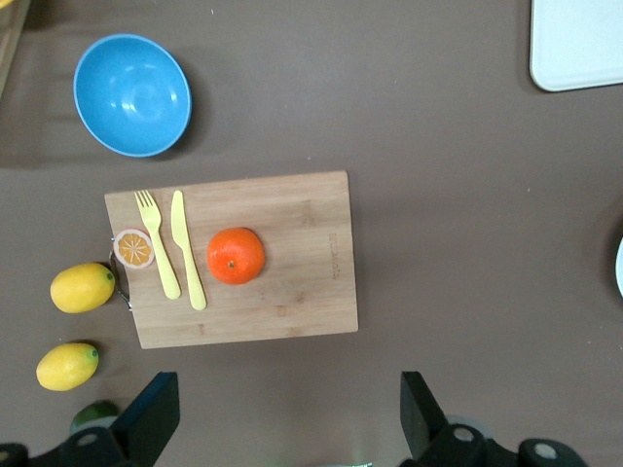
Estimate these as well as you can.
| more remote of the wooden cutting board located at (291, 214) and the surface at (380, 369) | the surface at (380, 369) |
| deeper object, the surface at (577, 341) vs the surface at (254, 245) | the surface at (577, 341) |
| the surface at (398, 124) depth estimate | 49.9 centimetres |
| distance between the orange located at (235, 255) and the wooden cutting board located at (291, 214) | 9.7 centimetres |
